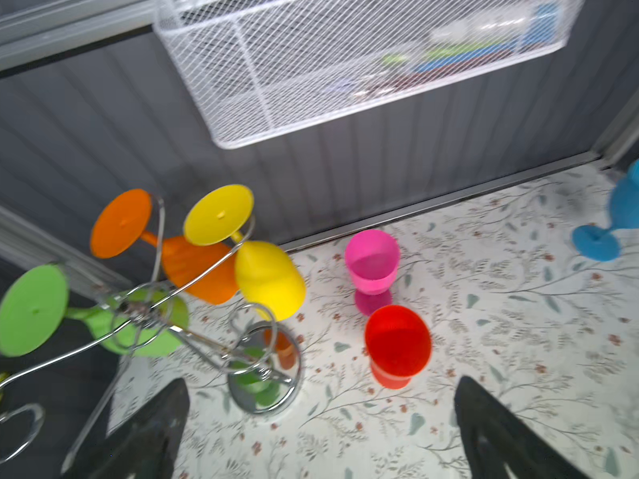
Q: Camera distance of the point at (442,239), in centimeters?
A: 57.9
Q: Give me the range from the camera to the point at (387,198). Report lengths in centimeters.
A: 63.0
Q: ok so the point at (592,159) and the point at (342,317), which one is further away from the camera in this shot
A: point at (592,159)
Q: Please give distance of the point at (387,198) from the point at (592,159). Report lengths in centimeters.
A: 49.0
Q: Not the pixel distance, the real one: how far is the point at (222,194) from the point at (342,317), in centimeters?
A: 34.2
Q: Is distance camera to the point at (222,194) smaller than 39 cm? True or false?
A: True
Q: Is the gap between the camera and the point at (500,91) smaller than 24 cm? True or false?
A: False
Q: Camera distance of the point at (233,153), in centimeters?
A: 45.3
